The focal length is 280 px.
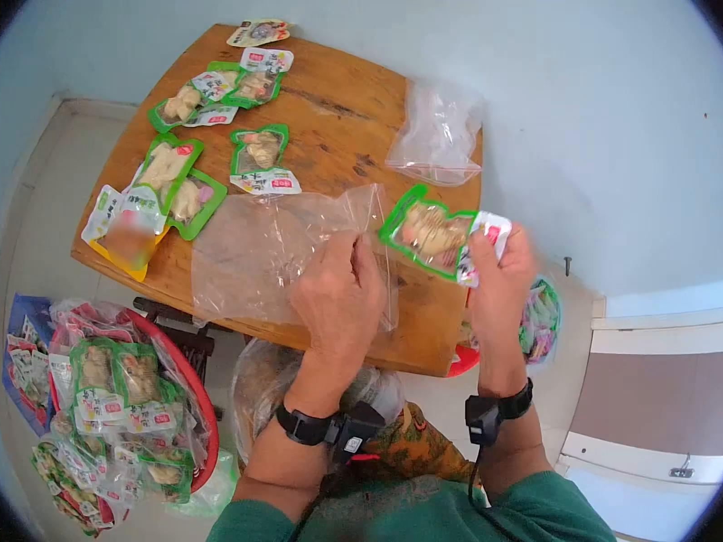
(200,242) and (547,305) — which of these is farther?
(547,305)

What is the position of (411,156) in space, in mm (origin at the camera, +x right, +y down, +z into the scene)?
(74, -167, 377)

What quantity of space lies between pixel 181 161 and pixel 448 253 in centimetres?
33.4

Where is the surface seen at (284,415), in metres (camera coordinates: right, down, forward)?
(-0.079, 0.150, 0.252)

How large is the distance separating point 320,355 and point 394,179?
10.10 inches

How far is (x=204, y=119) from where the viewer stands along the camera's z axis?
28.7cm

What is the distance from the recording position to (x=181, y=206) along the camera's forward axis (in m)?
0.273

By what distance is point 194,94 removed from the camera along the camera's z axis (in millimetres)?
278

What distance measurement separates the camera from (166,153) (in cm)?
26.5

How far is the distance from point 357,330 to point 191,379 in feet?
0.964

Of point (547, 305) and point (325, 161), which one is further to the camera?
point (547, 305)

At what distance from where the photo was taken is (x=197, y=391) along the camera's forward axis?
1.116 ft

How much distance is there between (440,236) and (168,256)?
1.025ft

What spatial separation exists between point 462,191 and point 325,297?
31.3 centimetres

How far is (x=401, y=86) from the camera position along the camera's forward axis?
40.5 centimetres

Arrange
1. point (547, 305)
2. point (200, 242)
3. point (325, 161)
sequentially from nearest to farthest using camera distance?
1. point (200, 242)
2. point (325, 161)
3. point (547, 305)

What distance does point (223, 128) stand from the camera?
29.5 centimetres

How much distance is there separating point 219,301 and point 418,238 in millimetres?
232

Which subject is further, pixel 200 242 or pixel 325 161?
pixel 325 161

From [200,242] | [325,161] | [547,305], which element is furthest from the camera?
[547,305]

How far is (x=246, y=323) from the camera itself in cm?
29.2

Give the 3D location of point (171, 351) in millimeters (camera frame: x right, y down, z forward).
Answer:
(-280, 122, 329)

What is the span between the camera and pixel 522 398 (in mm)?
264
